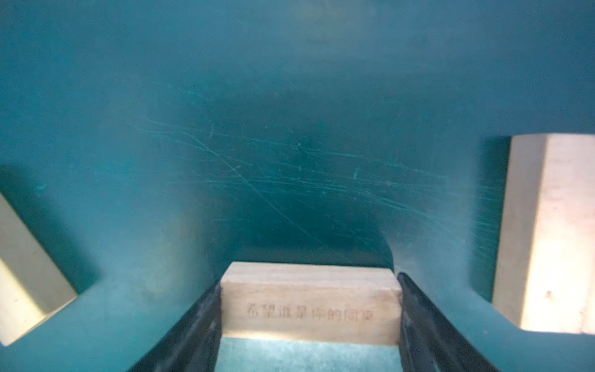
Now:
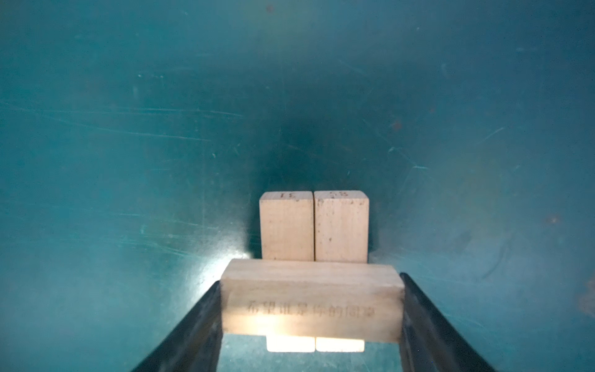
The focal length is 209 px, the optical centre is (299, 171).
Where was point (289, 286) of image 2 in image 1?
moved
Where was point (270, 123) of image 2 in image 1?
[535, 51]
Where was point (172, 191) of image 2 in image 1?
[402, 127]
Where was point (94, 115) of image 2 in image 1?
[328, 31]
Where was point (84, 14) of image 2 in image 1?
out of view
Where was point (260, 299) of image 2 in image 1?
moved
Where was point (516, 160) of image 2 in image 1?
out of view
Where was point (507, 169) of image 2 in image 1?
out of view
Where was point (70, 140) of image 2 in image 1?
[292, 59]
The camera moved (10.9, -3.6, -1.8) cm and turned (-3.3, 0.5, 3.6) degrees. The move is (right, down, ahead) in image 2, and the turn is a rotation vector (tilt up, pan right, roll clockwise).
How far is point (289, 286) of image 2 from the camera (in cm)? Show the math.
In image 1: it moved, so can't triangulate
Estimated depth ≈ 8.5 cm
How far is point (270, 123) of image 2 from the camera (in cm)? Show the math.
In image 1: (535, 51)
Lens distortion: small, but non-square pixels can throw off triangulation
Estimated depth ≈ 10.3 cm
